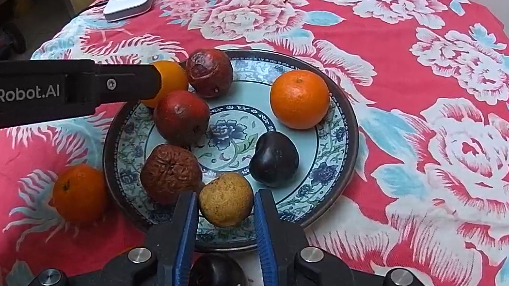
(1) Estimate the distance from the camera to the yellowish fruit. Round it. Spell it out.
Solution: Twelve centimetres
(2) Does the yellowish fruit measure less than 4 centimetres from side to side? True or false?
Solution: True
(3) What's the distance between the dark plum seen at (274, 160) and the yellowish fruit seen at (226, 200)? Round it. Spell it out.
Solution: Three centimetres
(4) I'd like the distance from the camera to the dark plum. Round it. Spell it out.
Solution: Fourteen centimetres
